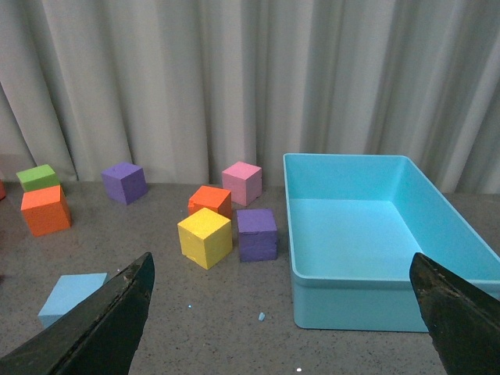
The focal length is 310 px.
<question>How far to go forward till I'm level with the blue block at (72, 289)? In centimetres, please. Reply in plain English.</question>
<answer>In the pointing direction, the distance still to close between the jaws and the blue block at (72, 289) is 18.5 cm.</answer>
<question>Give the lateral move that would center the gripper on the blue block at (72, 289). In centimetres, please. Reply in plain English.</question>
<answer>The TCP must translate sideways to align with the blue block at (72, 289), by 22.2 cm left.</answer>
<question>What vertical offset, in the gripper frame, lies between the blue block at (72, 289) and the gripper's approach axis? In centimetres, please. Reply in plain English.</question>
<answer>Measured in the wrist cam image, the blue block at (72, 289)'s vertical distance from the end effector's aim line is 21.7 cm down.</answer>
